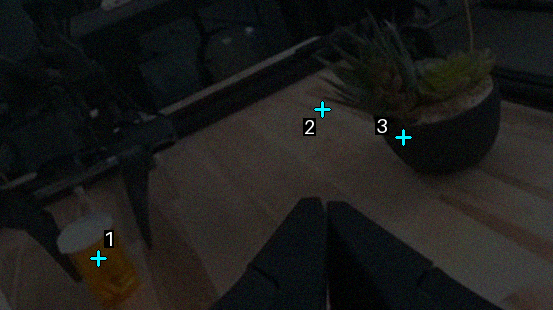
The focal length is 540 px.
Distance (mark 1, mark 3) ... 25.9 cm
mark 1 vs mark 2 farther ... mark 2
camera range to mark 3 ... 41.7 cm
